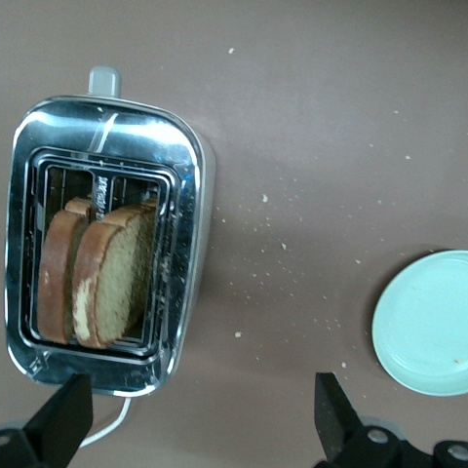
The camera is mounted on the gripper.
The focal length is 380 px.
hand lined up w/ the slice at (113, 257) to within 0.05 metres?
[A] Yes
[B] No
[B] No
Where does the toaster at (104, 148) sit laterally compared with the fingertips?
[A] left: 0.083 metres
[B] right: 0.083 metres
[A] left: 0.083 metres
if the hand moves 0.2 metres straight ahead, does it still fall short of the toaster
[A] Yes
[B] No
[B] No
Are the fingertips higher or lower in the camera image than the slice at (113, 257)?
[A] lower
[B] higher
[A] lower
